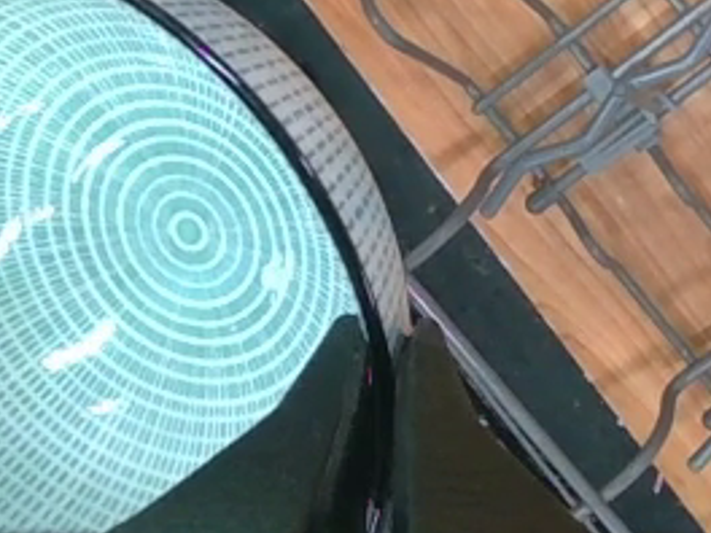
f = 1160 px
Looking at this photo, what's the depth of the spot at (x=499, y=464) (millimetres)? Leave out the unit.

95

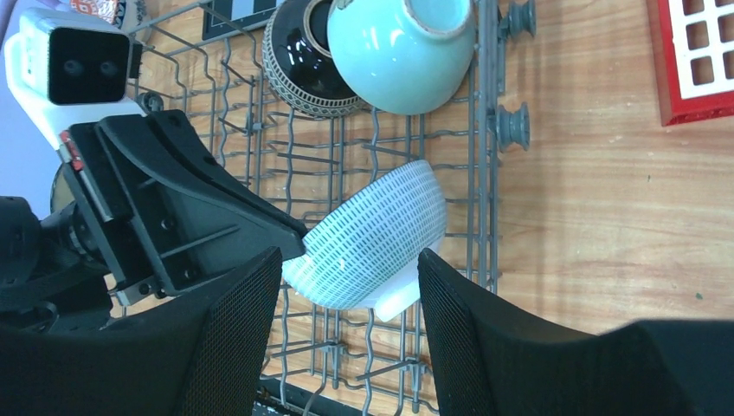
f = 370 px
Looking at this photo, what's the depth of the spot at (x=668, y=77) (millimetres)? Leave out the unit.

228

